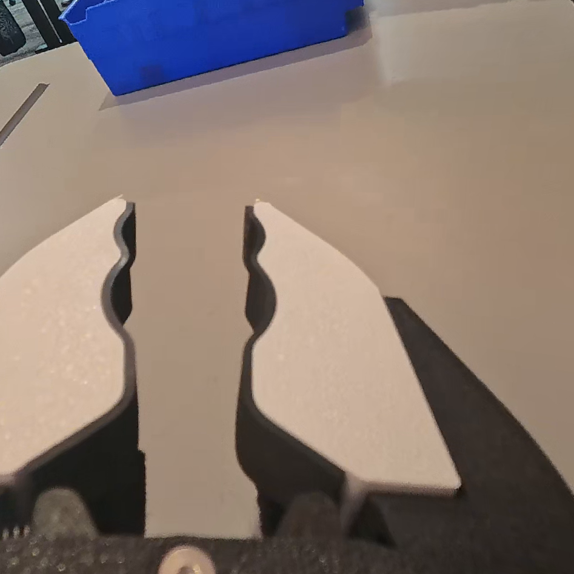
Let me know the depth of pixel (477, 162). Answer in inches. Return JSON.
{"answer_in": 12.7}

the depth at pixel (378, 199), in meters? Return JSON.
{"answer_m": 0.321}

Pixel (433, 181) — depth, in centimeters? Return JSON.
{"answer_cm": 32.0}

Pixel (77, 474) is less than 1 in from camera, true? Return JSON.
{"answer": false}

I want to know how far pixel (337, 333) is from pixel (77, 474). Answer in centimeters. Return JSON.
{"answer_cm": 4.7}

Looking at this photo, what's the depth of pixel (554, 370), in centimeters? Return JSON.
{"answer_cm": 23.2}

